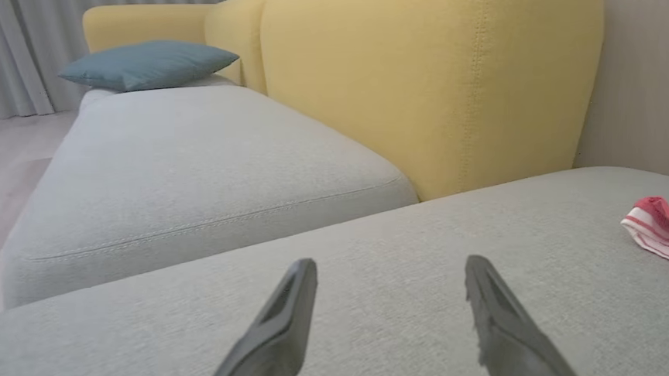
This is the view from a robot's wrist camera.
Would you say the cushion at (149, 65) sits under 73 cm away from the camera? Return a boolean. -> false
Would you say point (562, 292) sits under 10 cm away from the camera? Return a boolean. -> false
Would you say the backrest at (435, 57) sits under 40 cm away from the camera? Return a boolean. -> false
